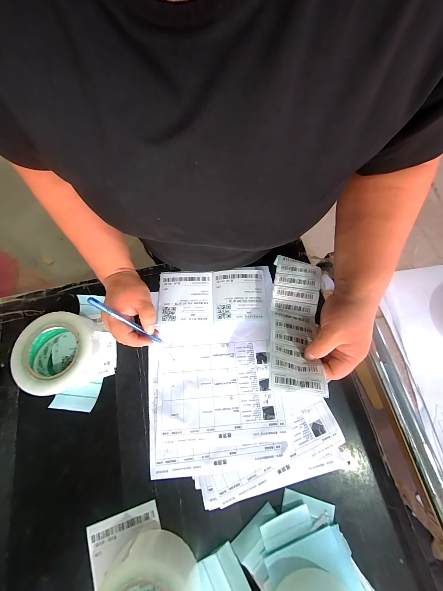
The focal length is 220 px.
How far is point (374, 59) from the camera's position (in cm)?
12.3

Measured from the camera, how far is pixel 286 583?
0.284 meters

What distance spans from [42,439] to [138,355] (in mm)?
185

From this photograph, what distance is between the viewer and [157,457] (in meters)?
0.329

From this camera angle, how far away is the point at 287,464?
32.3 cm

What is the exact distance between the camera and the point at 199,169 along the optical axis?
0.564 feet

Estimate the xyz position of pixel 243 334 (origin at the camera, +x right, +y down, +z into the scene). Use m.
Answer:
(0.039, 0.068, 0.381)

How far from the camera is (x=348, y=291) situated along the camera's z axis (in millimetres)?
286

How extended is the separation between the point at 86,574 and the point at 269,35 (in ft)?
1.916

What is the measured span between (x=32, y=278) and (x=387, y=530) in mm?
1740

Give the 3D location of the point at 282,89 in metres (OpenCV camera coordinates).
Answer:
(0.037, -0.125, 0.132)

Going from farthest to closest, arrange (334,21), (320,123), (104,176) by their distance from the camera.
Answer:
1. (104,176)
2. (320,123)
3. (334,21)

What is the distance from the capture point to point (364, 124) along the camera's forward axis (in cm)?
15.0

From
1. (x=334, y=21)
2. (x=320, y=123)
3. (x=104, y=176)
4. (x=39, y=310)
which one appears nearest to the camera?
(x=334, y=21)

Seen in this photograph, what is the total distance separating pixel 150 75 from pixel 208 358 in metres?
0.341

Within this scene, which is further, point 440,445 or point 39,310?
point 39,310

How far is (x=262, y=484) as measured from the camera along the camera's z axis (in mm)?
318

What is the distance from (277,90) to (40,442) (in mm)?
516

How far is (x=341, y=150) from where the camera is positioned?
0.162 m

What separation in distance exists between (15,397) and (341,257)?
56.5 cm

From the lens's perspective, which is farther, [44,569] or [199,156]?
[44,569]

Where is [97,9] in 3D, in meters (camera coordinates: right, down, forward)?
(-0.063, -0.145, 0.111)

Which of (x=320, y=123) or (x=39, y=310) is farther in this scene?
(x=39, y=310)
